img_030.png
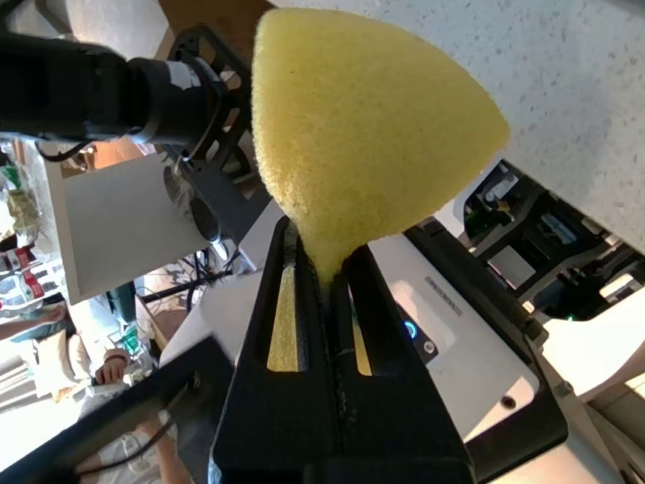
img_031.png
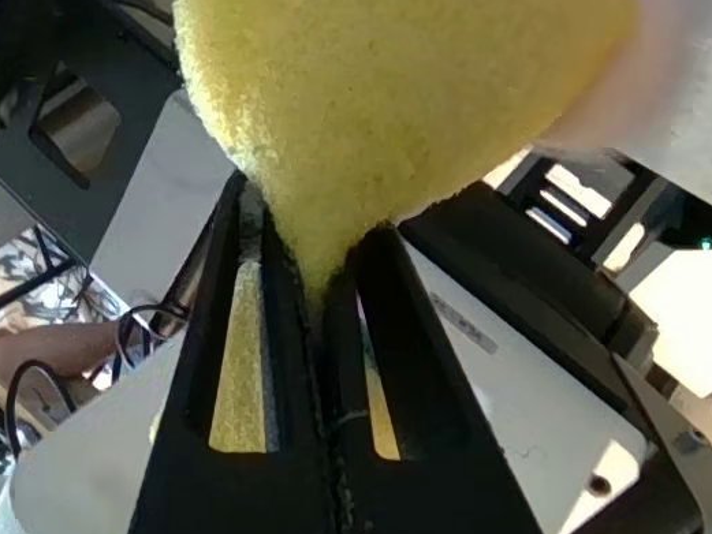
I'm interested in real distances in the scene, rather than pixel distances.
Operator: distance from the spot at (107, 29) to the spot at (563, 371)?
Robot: 29.0 centimetres
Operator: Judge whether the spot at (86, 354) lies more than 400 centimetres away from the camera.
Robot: nope
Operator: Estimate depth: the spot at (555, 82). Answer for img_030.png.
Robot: 28.3 centimetres
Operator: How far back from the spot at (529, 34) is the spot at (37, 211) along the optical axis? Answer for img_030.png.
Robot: 115.3 centimetres
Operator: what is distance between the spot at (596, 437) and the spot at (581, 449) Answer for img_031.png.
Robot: 1.3 centimetres
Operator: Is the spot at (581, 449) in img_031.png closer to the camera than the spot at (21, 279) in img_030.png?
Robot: yep
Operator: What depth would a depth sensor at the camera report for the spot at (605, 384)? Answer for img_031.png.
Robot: 43.2 centimetres
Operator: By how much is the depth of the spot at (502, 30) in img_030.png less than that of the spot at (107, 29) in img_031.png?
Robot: 16.6 centimetres
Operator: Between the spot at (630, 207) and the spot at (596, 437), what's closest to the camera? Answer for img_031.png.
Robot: the spot at (596, 437)
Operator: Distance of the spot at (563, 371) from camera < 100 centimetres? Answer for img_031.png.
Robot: yep
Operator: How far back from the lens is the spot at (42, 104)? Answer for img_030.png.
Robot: 36.8 centimetres
